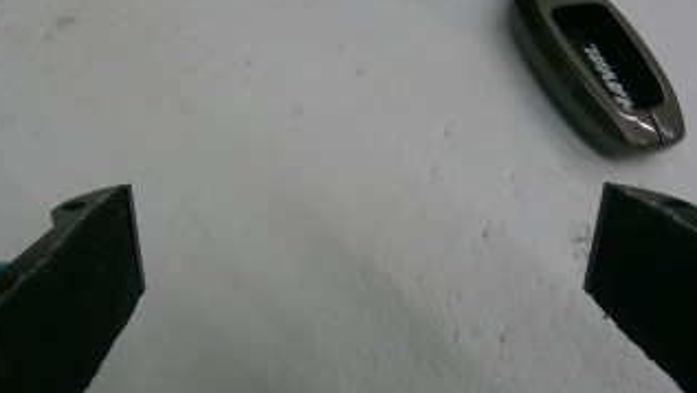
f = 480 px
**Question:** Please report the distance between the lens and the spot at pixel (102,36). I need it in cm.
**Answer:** 18.9

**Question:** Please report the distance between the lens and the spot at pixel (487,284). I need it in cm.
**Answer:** 15.1

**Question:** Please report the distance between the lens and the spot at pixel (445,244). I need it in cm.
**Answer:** 15.6

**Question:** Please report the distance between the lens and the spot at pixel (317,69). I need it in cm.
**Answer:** 18.9

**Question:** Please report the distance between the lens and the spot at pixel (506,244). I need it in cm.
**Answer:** 15.8

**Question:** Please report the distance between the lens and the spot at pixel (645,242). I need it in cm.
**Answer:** 8.6

